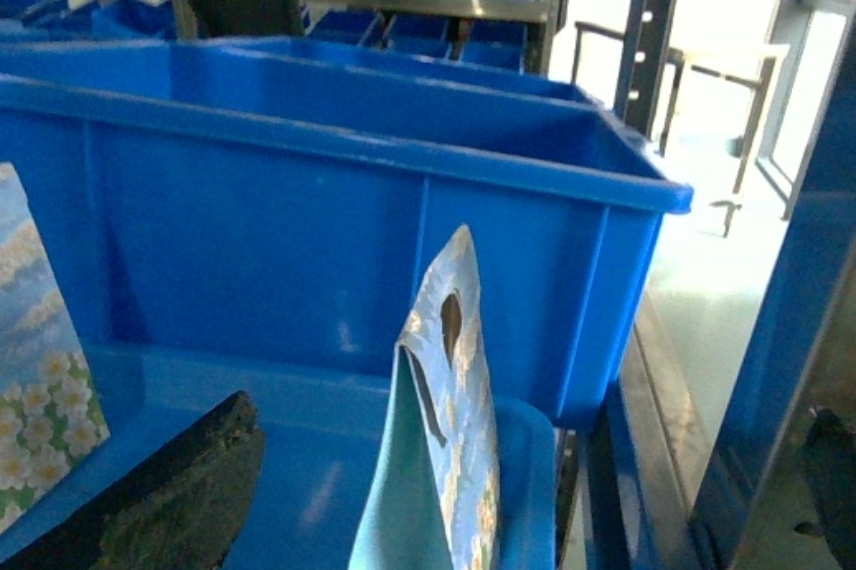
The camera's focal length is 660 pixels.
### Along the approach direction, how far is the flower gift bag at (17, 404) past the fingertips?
15.7 centimetres

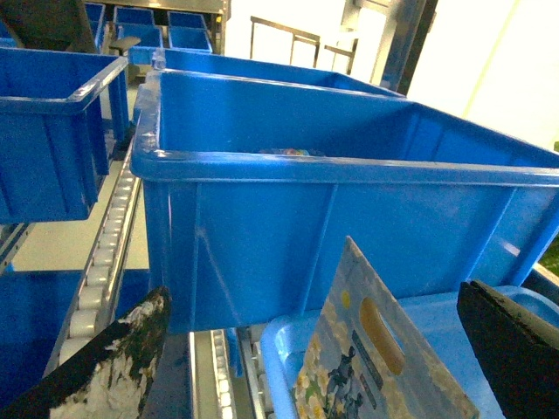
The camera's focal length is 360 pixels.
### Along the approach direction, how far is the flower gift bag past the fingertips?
4.6 centimetres

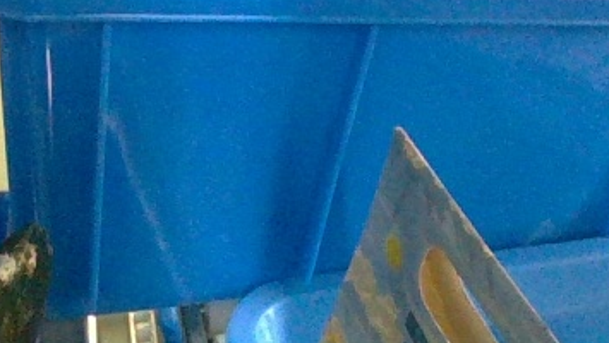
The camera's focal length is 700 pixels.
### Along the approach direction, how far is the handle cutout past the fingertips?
5.0 centimetres

